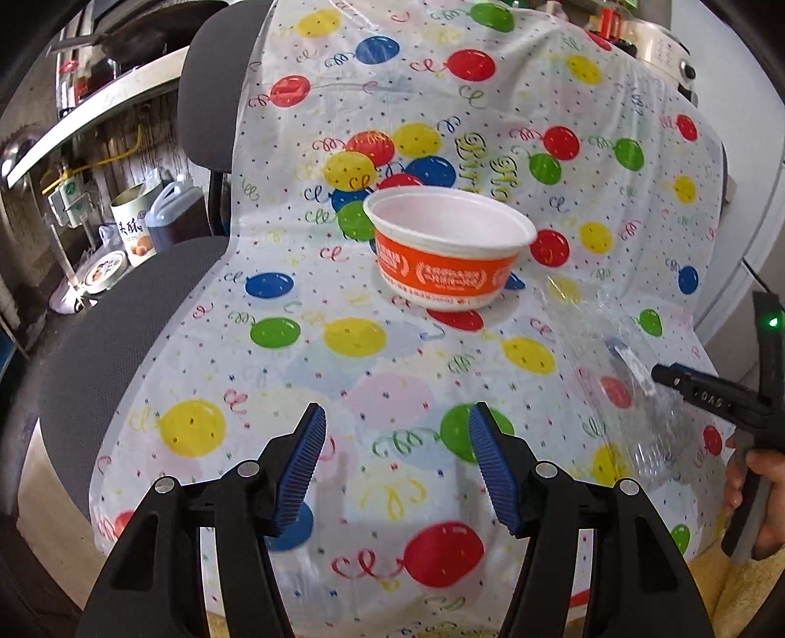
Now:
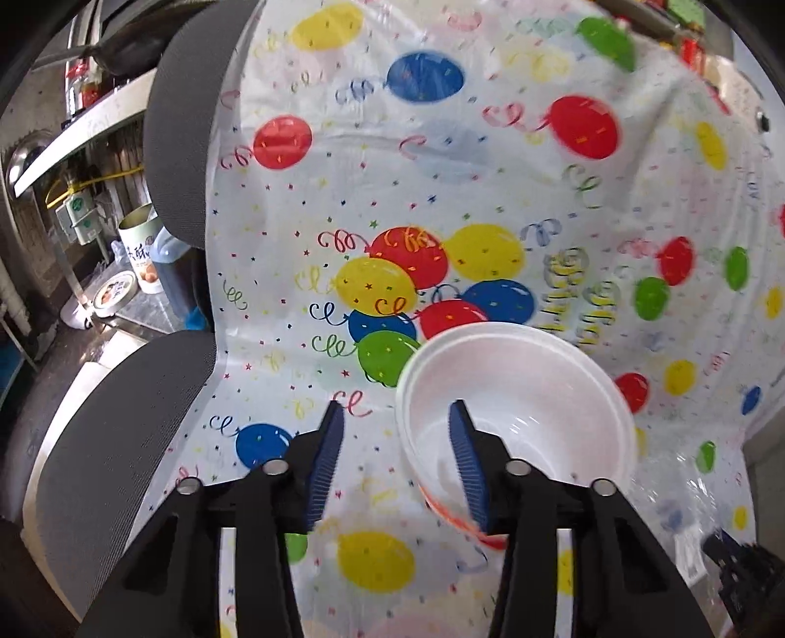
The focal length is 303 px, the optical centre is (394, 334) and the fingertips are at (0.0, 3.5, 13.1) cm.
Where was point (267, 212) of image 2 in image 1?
[278, 132]
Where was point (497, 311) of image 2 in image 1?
[430, 179]
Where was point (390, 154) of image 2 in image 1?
[357, 92]
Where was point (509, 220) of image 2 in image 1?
[428, 120]
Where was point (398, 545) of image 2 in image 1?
[371, 325]
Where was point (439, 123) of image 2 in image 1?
[385, 73]
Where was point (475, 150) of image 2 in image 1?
[406, 85]
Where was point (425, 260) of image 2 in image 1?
[380, 148]
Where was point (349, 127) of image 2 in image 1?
[333, 79]
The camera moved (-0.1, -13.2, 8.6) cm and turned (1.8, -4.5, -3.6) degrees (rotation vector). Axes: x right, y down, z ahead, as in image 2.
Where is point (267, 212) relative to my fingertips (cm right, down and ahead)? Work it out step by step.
In image 1: (278, 132)
Lens distortion: too large to triangulate
Estimated depth: about 18.7 cm
Right of the camera: about -9.0 cm
Down from the camera: about -8.6 cm
From the fingertips = (right, down, depth) - fingertips = (-9.0, -8.6, 18.7) - (0.0, 3.5, 13.1) = (-9.0, -12.1, 5.6) cm
If I closed now, would that point be between the fingertips? no
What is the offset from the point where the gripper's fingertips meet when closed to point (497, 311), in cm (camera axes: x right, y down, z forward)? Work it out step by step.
In image 1: (430, 179)
Lens distortion: too large to triangulate
Estimated depth: about 19.4 cm
Right of the camera: about 6.9 cm
Down from the camera: about -1.5 cm
From the fingertips = (right, down, depth) - fingertips = (6.9, -1.5, 19.4) - (0.0, 3.5, 13.1) = (6.9, -5.0, 6.3) cm
If I closed now, would that point be between the fingertips? no
